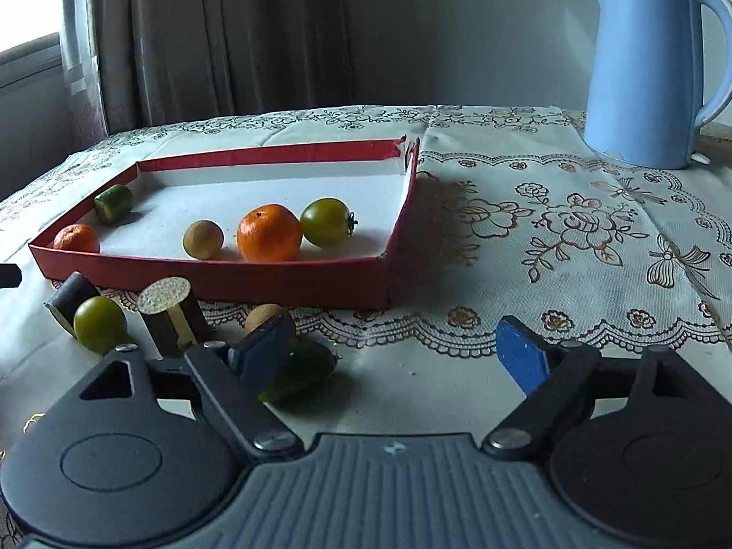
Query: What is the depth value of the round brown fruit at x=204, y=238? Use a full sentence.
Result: The image puts the round brown fruit at x=204, y=238 at a depth of 0.260 metres.
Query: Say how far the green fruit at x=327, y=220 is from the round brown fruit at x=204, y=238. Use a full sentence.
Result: As the crow flies, the green fruit at x=327, y=220 to the round brown fruit at x=204, y=238 is 0.089 metres.
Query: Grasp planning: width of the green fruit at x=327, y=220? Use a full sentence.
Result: The width of the green fruit at x=327, y=220 is 0.034 metres.
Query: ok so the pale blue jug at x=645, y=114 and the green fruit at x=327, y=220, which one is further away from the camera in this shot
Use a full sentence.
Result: Of the pale blue jug at x=645, y=114 and the green fruit at x=327, y=220, the more distant from the viewpoint is the pale blue jug.
